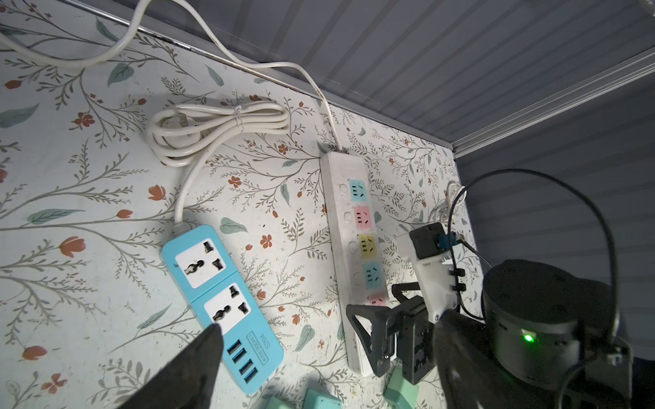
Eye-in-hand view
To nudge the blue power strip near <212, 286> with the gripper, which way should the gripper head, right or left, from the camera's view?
Left.
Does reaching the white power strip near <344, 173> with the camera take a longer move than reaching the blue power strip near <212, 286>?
Yes.
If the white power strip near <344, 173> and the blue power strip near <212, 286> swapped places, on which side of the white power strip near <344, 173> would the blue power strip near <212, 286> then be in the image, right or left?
Right.
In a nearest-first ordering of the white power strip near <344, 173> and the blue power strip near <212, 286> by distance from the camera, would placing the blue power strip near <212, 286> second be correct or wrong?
Wrong.
